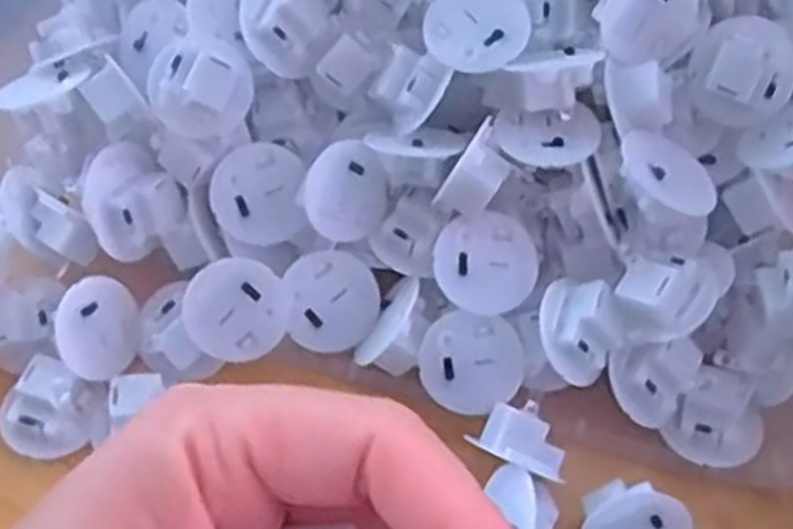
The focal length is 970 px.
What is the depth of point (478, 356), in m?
0.300
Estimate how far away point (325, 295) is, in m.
0.316
